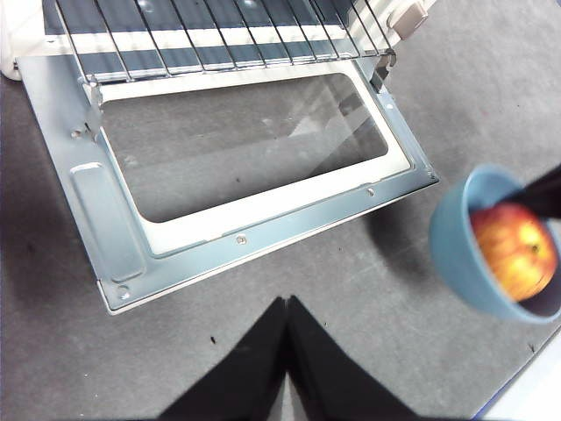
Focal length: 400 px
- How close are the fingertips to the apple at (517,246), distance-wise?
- 0.247m.
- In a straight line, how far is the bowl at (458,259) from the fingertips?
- 0.217m.
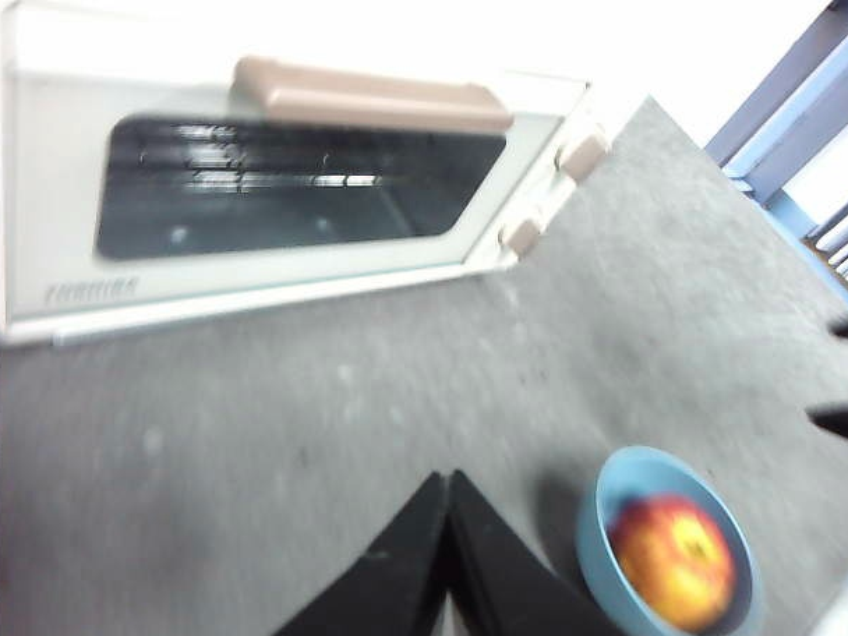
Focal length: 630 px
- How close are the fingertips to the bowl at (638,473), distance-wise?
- 0.350m.
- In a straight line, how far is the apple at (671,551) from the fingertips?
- 0.312m.
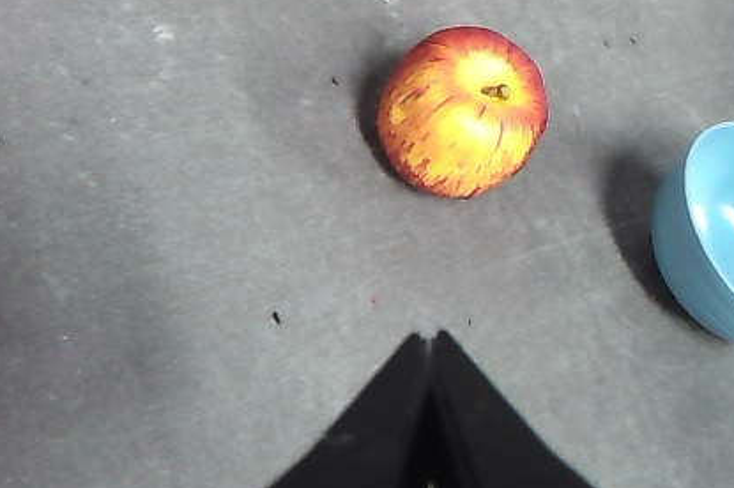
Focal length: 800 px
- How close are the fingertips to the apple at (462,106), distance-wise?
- 0.222m.
